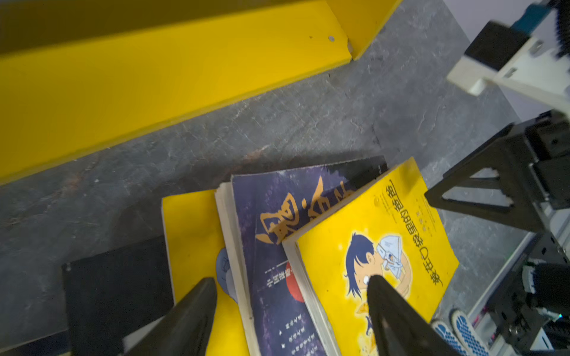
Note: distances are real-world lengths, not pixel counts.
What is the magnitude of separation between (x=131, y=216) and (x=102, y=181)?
0.134ft

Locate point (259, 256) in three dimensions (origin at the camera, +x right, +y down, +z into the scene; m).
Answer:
(-0.021, 0.055, 0.144)

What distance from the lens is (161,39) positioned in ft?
0.739

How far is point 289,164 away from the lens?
24.4 centimetres

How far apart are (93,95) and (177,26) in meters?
0.117

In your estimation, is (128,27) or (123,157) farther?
(128,27)

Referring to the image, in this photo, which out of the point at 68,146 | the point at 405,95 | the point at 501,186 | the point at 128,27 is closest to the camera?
the point at 501,186

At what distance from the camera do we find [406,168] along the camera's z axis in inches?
9.59

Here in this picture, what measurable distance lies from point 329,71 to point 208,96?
179 mm

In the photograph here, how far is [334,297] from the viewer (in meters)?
0.151

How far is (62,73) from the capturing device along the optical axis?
19.0 centimetres

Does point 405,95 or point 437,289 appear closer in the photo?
point 437,289

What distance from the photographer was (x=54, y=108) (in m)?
0.182

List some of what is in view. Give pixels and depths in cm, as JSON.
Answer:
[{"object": "purple book", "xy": [278, 216], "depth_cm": 16.2}]

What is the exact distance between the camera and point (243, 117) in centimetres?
24.2

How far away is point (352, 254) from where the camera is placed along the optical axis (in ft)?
0.558

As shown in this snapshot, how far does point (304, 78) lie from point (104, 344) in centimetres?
30.2

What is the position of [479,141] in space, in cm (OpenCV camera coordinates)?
(33.9, -5.7, 35.4)
